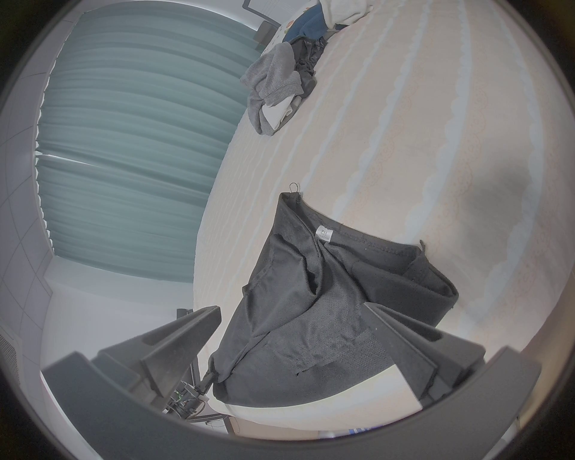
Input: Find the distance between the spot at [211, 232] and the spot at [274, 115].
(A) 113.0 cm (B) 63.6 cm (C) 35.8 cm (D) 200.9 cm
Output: B
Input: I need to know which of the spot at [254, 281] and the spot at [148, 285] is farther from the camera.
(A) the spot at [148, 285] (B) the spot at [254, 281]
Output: A
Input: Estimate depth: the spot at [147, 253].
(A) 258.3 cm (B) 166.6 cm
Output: B
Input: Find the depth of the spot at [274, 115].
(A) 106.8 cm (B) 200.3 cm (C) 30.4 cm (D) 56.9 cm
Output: C
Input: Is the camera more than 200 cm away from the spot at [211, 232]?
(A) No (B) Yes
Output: A
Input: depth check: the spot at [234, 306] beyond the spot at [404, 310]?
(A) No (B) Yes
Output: B
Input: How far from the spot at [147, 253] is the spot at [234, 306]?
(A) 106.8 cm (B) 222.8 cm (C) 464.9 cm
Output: B
